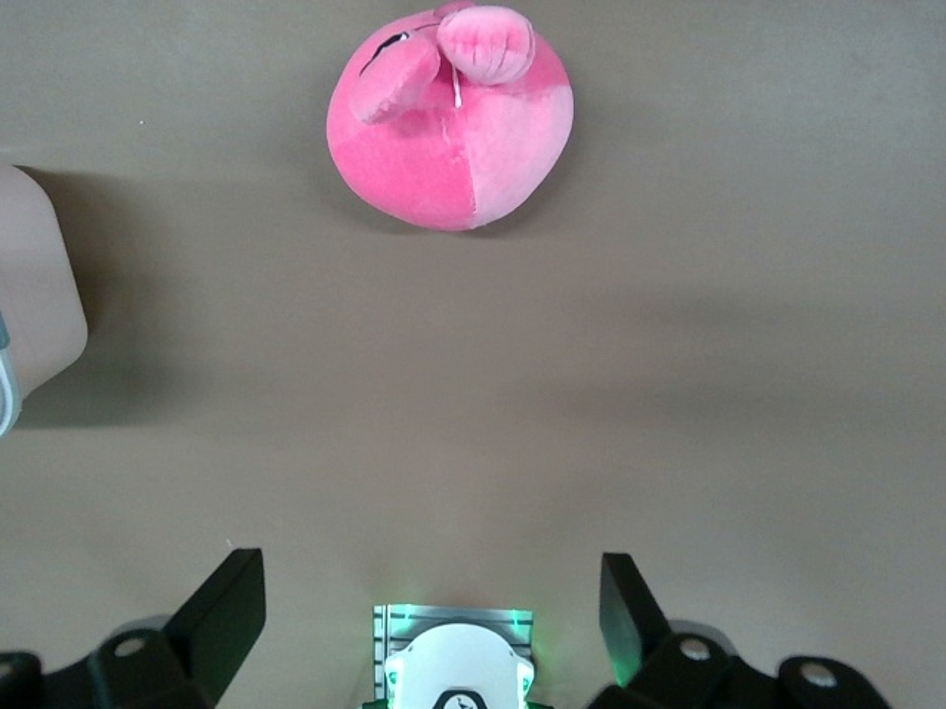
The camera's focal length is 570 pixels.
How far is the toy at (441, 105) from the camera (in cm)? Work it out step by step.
True size ≈ 15.6 cm
Endpoints: (371, 36), (530, 194)
Size in the image = √((530 − 371)² + (194 − 36)²) = 224 px
Depth = focal length × true size ÷ size in the image = 570 × 15.6 ÷ 224 = 39.7 cm
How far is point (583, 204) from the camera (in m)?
0.526
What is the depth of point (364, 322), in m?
0.566
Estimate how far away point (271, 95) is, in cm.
49.1
